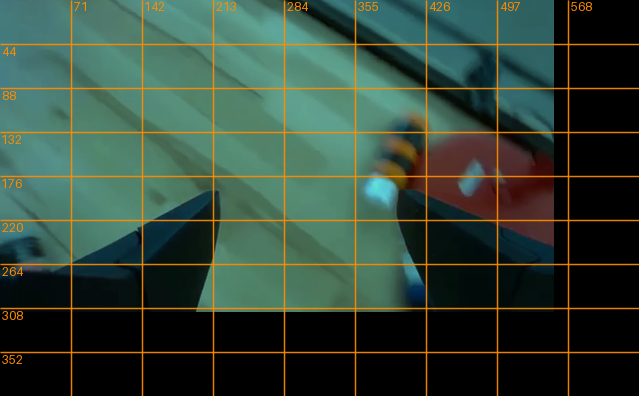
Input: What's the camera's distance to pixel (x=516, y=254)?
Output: 6.1 cm
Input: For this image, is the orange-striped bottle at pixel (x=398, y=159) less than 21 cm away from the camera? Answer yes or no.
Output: No
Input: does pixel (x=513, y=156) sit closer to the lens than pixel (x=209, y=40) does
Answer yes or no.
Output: Yes
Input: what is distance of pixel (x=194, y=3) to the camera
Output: 39.1 cm
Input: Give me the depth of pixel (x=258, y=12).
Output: 38.9 cm
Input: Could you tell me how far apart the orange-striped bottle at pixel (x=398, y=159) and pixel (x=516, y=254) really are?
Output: 23.9 cm
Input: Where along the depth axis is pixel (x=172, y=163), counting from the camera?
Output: 31.5 cm
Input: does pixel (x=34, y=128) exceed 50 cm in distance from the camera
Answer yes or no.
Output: No
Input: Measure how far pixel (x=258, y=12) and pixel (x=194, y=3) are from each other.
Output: 8.0 cm
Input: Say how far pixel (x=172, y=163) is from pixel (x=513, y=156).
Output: 33.6 cm
